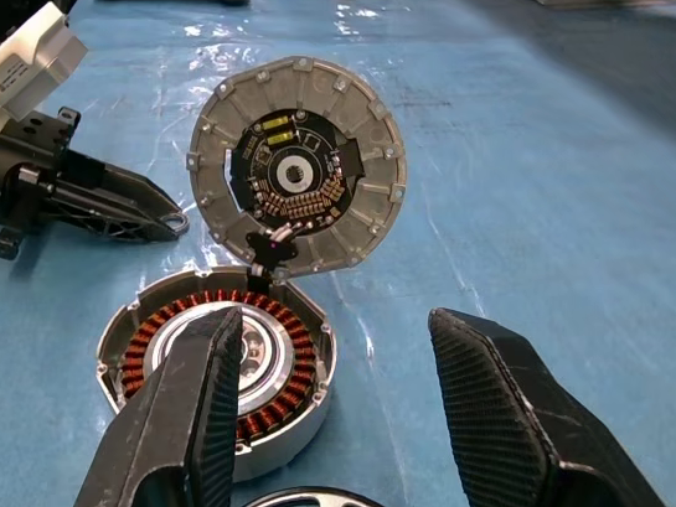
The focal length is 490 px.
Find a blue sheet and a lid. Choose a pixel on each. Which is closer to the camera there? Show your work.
Blue sheet: at (538, 115), depth ≈ 43.3 cm
Lid: at (295, 158), depth ≈ 20.7 cm
Comparison: 20.7 < 43.3
Answer: lid
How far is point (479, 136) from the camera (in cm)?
40.0
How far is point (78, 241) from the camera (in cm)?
28.7
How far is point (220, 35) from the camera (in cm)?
56.6
